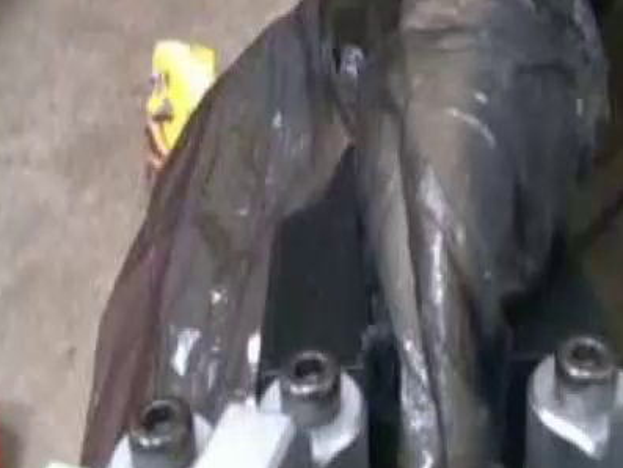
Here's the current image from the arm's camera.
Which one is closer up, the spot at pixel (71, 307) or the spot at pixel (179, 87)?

The spot at pixel (71, 307) is closest.

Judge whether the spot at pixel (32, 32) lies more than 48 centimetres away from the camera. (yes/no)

Yes.

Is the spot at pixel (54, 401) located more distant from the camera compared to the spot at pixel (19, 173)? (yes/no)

No.

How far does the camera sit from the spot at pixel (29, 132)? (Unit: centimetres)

Roughly 76.9 centimetres from the viewpoint.

